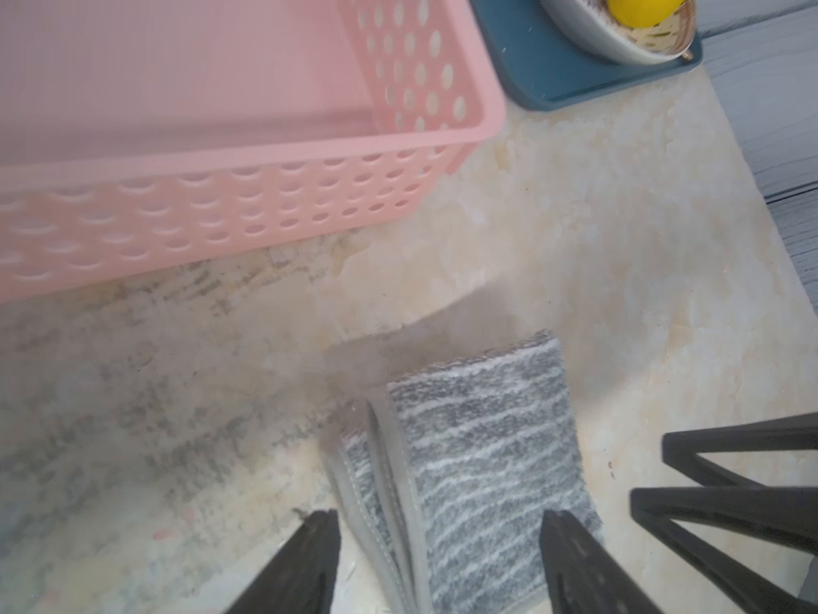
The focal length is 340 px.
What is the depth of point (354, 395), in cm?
17.6
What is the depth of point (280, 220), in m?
0.146
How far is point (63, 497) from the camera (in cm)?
12.8
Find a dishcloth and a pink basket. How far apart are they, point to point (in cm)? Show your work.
Dishcloth: pixel (451, 455), depth ≈ 15.7 cm
Pink basket: pixel (144, 135), depth ≈ 15.8 cm
Offset in the image plane ≈ 19.7 cm
Depth offset = 15.8 - 15.7 = 0.1 cm
Distance = √(offset in the image plane² + depth offset²) = √(19.7² + 0.1²) = 19.7 cm
